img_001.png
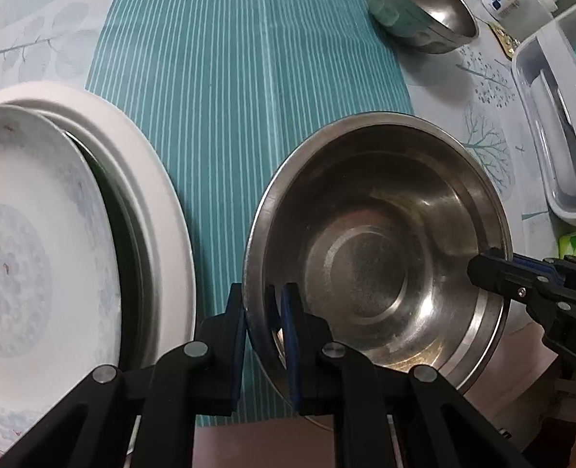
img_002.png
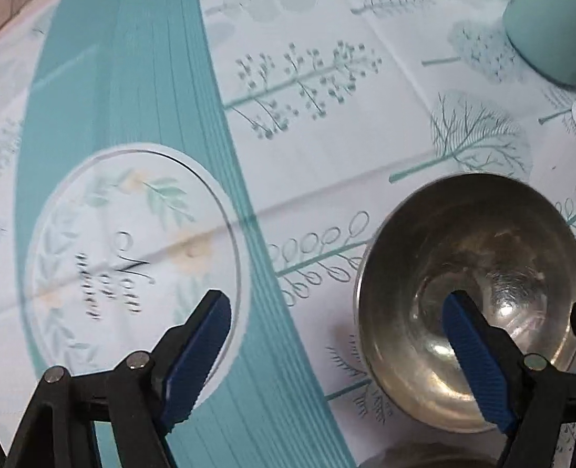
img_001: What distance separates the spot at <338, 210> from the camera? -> 158mm or so.
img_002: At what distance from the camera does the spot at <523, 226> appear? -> 129mm or so.
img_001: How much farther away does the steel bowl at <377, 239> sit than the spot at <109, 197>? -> My estimate is 58mm.
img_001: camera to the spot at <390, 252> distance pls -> Around 171mm.
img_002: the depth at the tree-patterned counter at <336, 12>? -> It's 241mm away.
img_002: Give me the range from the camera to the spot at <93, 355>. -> Roughly 190mm.
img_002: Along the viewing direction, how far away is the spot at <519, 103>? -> The depth is 205mm.
